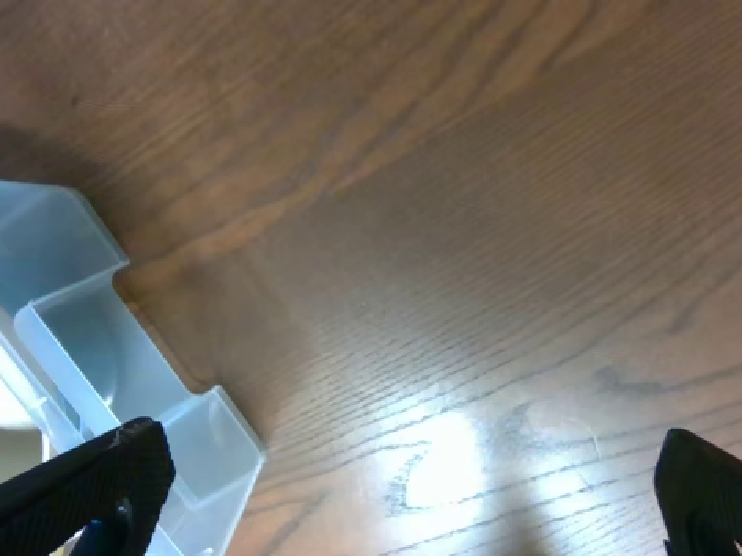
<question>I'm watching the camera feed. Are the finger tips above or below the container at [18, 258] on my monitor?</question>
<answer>Below.</answer>
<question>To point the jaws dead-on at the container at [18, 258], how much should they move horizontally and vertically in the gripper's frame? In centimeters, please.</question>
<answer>Left by 21.3 centimeters; down by 3.3 centimeters.</answer>
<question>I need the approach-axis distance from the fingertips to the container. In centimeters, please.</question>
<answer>18.3 centimeters.</answer>
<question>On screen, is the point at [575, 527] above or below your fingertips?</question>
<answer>Below.</answer>
